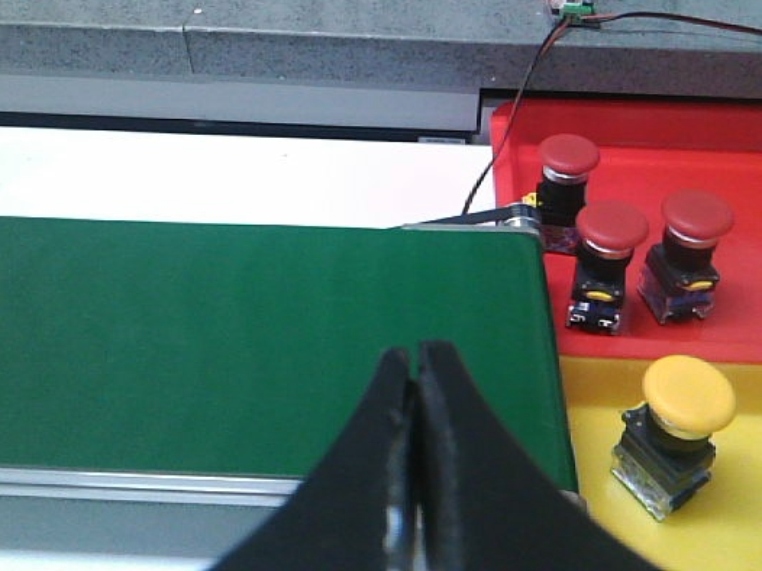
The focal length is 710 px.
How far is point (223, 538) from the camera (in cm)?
31.2
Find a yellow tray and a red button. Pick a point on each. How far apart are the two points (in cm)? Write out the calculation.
Yellow tray: pixel (738, 526), depth ≈ 33.7 cm
Red button: pixel (567, 154), depth ≈ 43.5 cm
Offset in the image plane ≈ 19.1 cm
Depth offset = 43.5 − 33.7 = 9.8 cm
Distance = √(offset in the image plane² + depth offset²) = √(19.1² + 9.8²) = 21.5 cm
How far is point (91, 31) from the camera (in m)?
0.522
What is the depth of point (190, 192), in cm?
52.8
